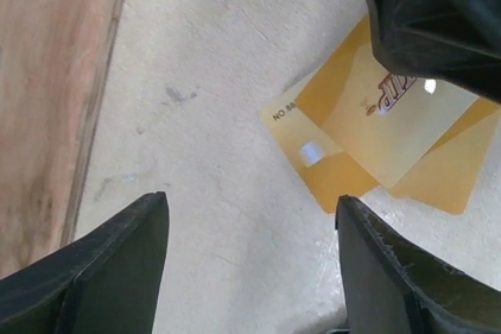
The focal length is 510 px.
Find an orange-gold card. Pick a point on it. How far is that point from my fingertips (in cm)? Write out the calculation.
Where the fingertips would meet: pixel (249, 205), depth ~ 14.8 cm
Orange-gold card: pixel (386, 115), depth ~ 20.4 cm
Forward = object depth - fingertip depth = 20.4 - 14.8 = 5.6 cm
Right of the fingertips ~ 5.1 cm
Down from the fingertips ~ -2.6 cm
Total distance = sqrt(forward**2 + right**2 + down**2) = sqrt(5.6**2 + 5.1**2 + (-2.6)**2) = 8.0 cm
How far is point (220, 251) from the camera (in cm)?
25.8
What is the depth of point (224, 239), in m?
0.256
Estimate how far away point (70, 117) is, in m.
0.263
